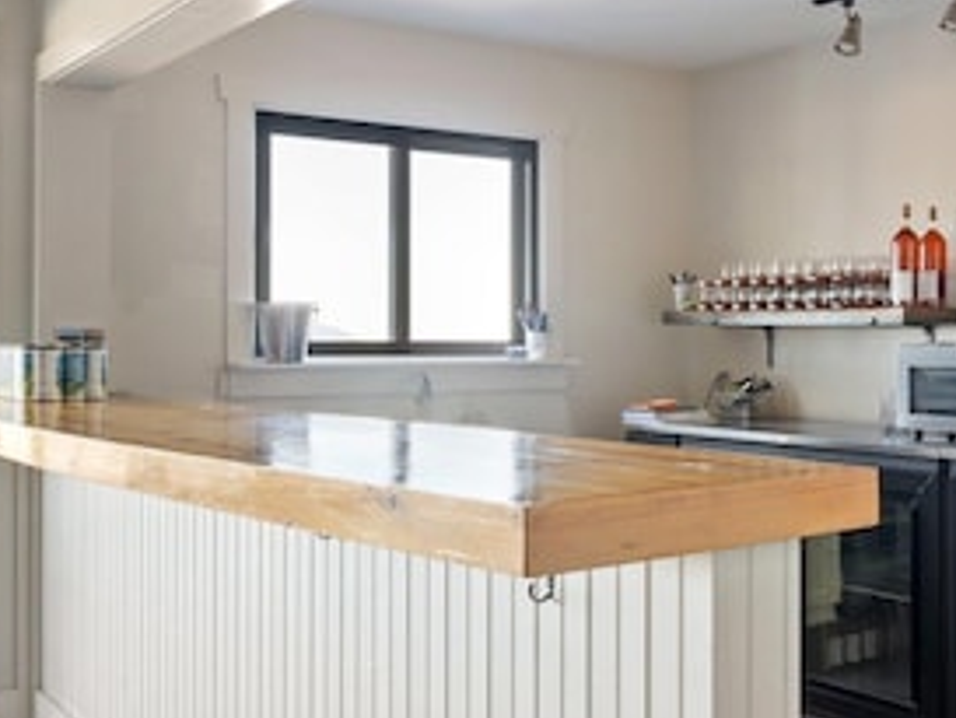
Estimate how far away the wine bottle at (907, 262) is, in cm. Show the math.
Endpoints: (906, 204), (904, 308)
True span ≈ 37.2 cm
Span in the image = √((906 - 904)² + (308 - 204)²) = 104 px
Focal length ≈ 1270 px
Distance from the camera = focal length · true span / span in the image = 1270 · 37.2 / 104 = 454.3 cm
